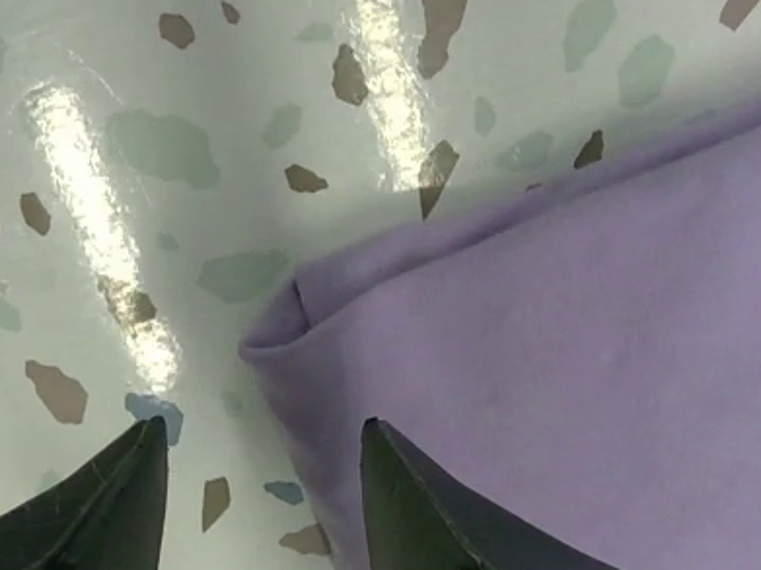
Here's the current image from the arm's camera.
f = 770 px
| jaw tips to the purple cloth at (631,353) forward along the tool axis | 28 millimetres |
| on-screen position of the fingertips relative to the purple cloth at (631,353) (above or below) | Below |
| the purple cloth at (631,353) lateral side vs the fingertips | Right |
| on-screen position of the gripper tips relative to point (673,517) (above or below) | Above |
